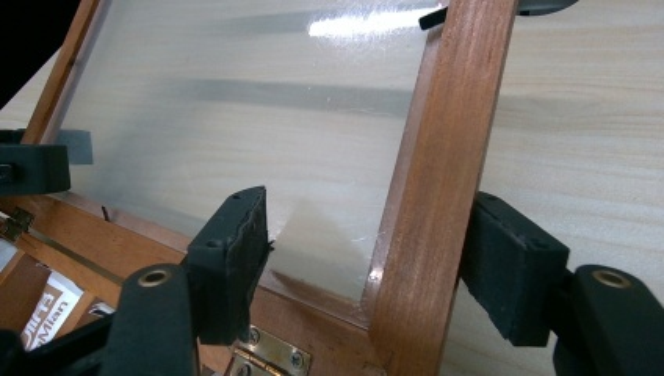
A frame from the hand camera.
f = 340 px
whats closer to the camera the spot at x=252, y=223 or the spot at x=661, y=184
spot at x=252, y=223
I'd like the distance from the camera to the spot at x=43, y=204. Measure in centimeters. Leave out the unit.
17.9
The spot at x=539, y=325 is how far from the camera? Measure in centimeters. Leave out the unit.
6.9
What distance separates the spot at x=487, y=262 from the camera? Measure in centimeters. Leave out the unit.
7.8
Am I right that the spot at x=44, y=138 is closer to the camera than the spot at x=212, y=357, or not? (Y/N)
N.
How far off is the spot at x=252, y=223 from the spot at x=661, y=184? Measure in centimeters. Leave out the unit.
15.5
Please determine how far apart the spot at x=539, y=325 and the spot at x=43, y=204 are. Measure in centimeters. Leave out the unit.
22.5
